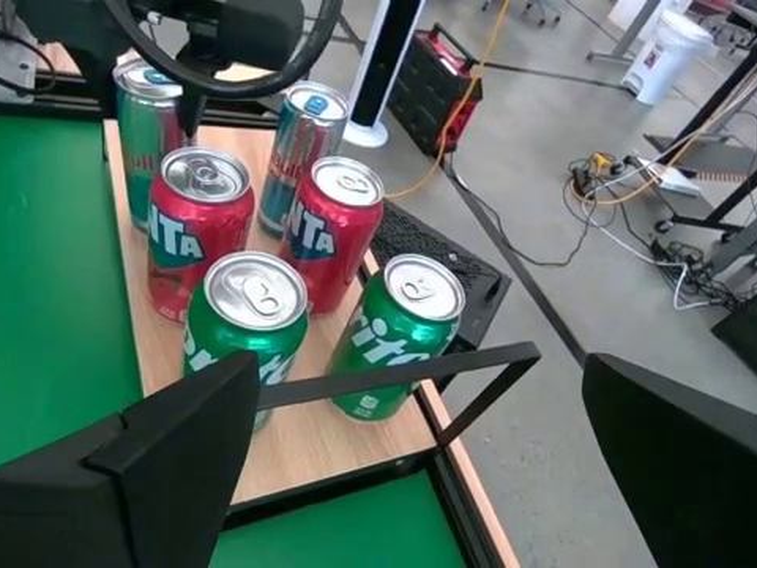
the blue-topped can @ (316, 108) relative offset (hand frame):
59 millimeters to the left, 46 millimeters up, 320 millimeters forward
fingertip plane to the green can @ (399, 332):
177 millimeters
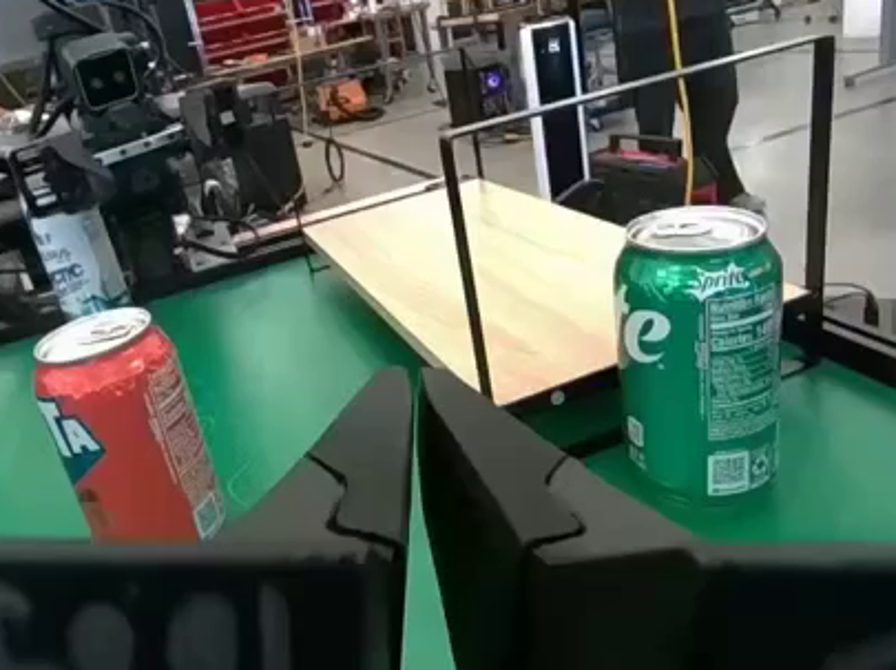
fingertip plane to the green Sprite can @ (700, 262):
166 millimeters
